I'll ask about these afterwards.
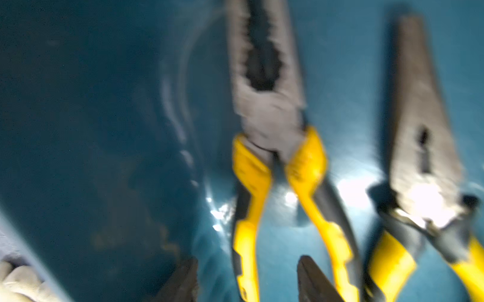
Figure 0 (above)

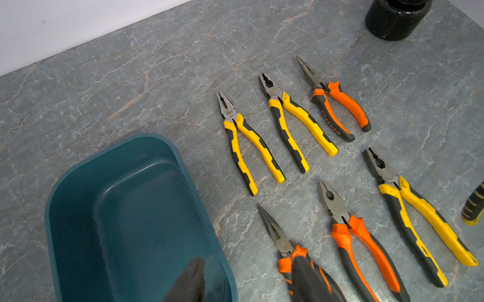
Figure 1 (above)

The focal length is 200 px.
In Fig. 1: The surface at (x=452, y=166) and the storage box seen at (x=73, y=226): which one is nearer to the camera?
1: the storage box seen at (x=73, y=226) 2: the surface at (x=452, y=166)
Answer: 1
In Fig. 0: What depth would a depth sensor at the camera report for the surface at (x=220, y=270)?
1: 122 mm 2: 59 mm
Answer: 1
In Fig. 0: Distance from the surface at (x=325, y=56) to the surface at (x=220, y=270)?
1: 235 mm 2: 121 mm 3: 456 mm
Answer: 2
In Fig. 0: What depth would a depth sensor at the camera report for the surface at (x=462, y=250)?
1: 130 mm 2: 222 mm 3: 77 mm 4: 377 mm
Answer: 3
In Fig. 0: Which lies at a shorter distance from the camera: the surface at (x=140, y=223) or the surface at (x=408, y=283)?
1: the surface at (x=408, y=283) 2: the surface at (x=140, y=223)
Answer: 2
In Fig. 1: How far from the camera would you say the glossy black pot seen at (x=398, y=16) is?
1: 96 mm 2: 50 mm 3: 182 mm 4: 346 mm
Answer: 4
